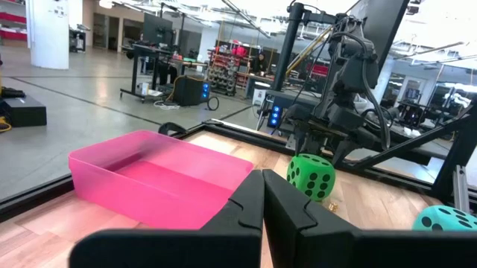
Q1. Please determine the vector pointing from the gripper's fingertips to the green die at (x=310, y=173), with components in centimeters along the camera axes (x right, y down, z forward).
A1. 12.6, 5.4, 36.1

